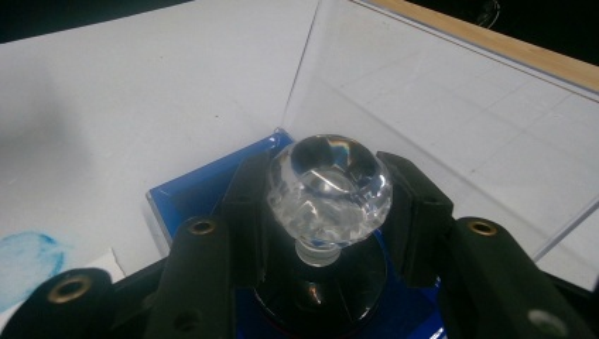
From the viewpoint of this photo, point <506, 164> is 7.6 inches away.
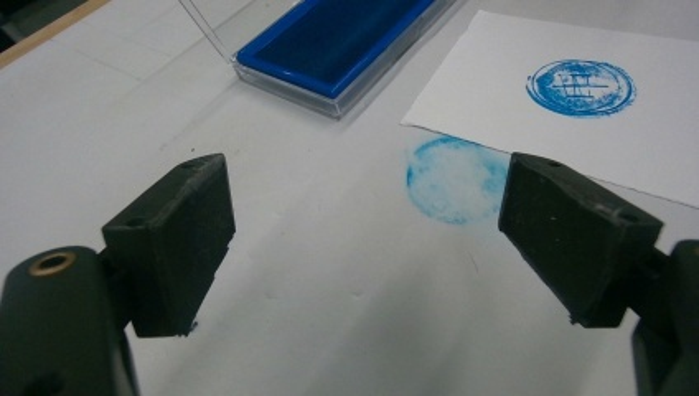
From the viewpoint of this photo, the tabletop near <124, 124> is 9.1 inches away.
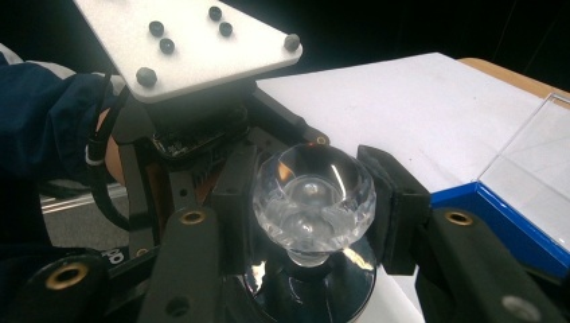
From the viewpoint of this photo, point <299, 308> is 3.5 inches away.
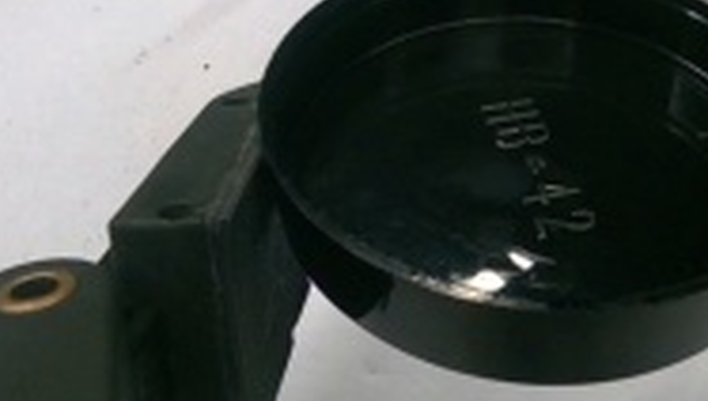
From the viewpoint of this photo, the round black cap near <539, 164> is 4.3 inches away.
